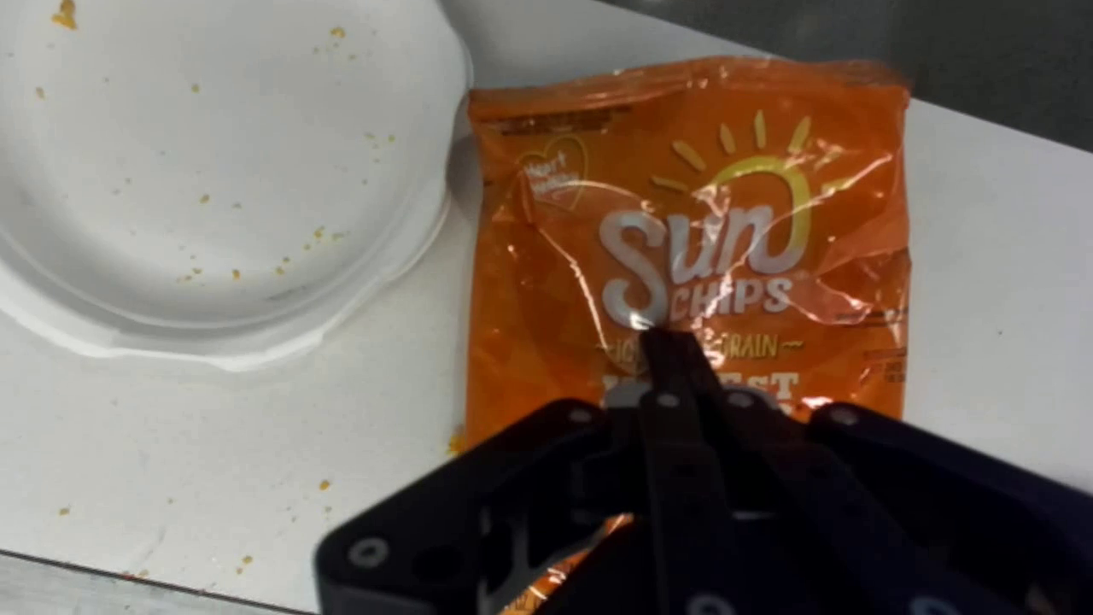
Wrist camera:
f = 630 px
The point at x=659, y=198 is 39 mm above the tabletop.
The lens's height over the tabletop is 191 mm.
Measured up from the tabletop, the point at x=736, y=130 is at 45 mm.
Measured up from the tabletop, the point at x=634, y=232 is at 36 mm.
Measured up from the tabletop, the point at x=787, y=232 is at 41 mm.
